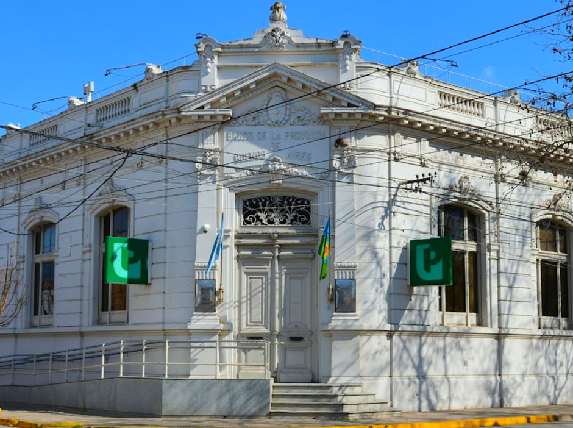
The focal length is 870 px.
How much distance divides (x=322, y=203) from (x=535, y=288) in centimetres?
731

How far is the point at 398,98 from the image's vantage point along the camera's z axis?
22.1m

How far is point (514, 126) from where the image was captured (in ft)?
81.2

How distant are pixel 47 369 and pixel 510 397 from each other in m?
13.1

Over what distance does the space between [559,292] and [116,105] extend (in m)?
14.0

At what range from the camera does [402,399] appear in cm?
2100

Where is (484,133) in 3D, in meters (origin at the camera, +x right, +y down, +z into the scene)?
(5.35, -2.18, 23.50)

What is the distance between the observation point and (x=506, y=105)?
24641 millimetres

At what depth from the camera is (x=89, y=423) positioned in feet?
60.5

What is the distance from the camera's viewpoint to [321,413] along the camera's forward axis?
19156 millimetres

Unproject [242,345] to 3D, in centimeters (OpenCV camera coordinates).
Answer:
(-108, 321, 2122)

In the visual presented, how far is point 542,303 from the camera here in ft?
83.1

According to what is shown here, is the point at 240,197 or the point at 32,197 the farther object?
the point at 32,197

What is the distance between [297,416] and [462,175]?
8229 millimetres

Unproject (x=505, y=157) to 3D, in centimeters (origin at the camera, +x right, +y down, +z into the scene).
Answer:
(599, -154, 2386)

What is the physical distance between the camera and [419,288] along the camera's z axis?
21.9 m

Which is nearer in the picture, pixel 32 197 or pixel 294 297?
pixel 294 297

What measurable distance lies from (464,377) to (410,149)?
19.7 ft

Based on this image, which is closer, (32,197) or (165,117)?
(165,117)

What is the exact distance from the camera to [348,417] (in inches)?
747

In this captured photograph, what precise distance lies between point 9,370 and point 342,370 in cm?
1158
